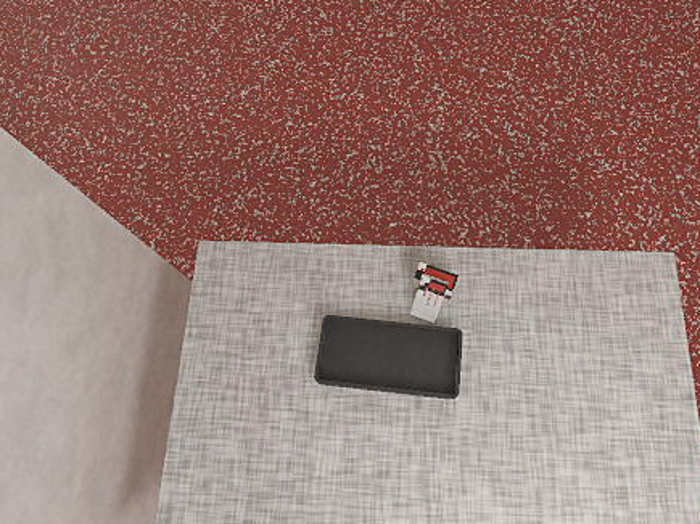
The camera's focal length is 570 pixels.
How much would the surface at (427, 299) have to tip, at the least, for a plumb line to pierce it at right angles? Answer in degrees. Approx. 51°.
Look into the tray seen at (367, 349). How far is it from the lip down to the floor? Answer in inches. Approx. 0.9 in.
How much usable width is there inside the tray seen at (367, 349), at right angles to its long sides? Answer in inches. Approx. 4.3 in.
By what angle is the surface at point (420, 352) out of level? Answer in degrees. Approx. 0°.
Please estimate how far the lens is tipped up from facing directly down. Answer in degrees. Approx. 19°.
